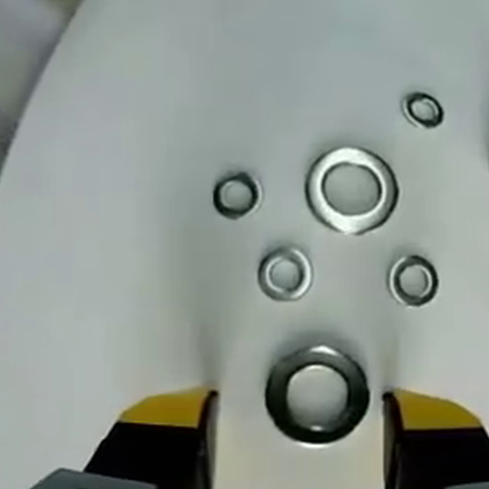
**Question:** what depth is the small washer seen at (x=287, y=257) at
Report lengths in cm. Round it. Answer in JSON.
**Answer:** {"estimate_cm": 14}

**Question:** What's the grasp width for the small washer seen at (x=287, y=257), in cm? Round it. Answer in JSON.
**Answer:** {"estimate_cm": 2}

